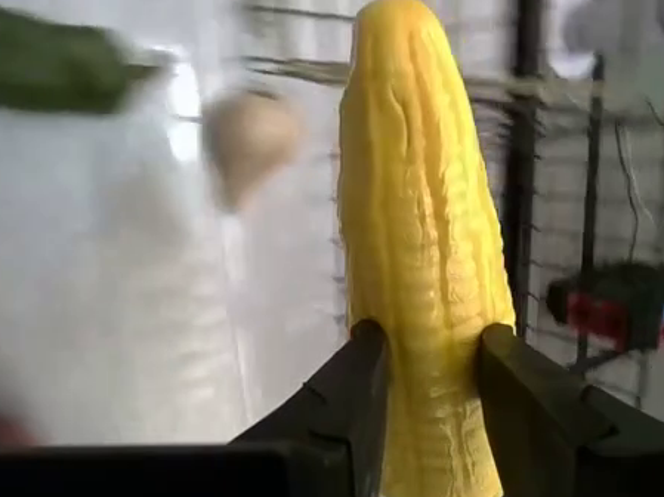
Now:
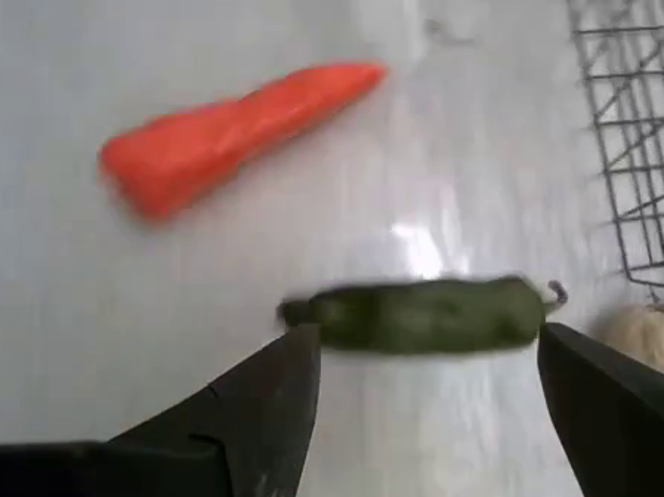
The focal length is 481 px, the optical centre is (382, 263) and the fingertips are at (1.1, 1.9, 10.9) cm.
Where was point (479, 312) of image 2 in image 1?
[40, 54]
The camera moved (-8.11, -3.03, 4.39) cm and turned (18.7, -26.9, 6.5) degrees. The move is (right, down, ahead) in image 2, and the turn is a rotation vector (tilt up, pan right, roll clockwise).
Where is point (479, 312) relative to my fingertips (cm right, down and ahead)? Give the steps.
In image 1: (40, 54)
Lens distortion: small
With the camera's turn undone = (40, 54) rotated by (-18.7, 26.9, -6.5) degrees = (314, 264)
Disparity in x = 314 - 479 = -165 px
Pixels from centre = 314 - 382 = -68 px
Depth = (focal length × move right - pixels from centre × move ahead) / disparity = (481 × (-8.11) - (-68) × 4.39) / (-165) = (-3900.91 - (-298.52)) / (-165) = -3602.39 / (-165) = 21.8 cm
Right of the camera = (x - centre x) × depth / focal length = (479 - 382) × 21.8 / 481 = 4.4 cm
Down from the camera = (y - centre y) × depth / focal length = (312 - 263) × 21.8 / 481 = 2.2 cm
Offset = (right, down, depth) - fingertips = (4.4, 2.2, 21.8) - (1.1, 1.9, 10.9) = (3.3, 0.3, 10.9) cm
Between the fingers? no
